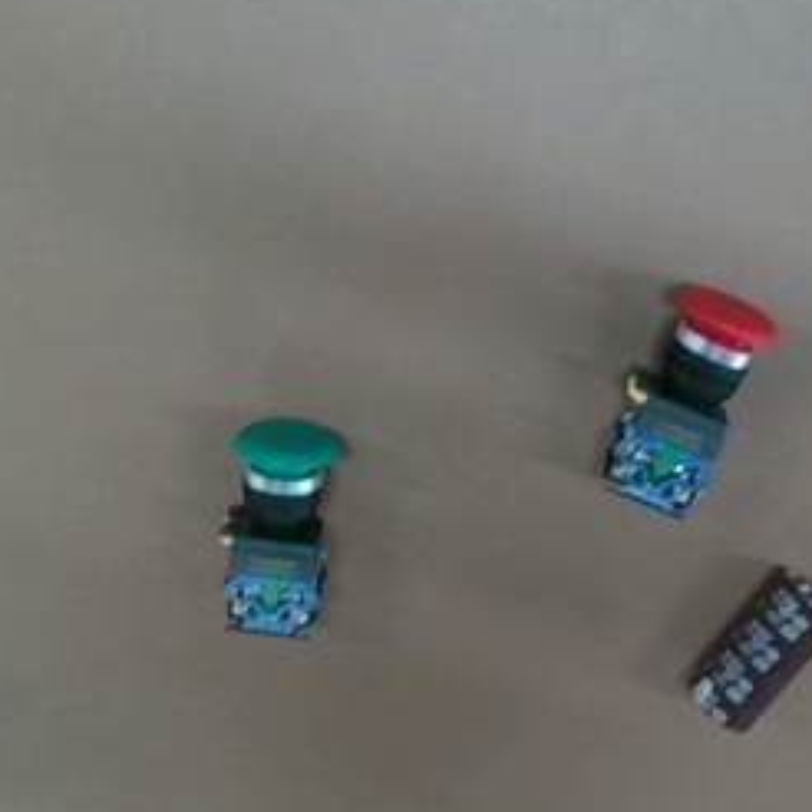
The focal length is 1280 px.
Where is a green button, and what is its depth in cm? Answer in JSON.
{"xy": [285, 447], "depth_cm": 47.1}
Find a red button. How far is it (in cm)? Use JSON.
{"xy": [721, 315], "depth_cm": 44.8}
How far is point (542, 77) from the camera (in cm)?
44.7
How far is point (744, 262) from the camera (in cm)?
46.6
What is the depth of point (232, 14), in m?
0.444
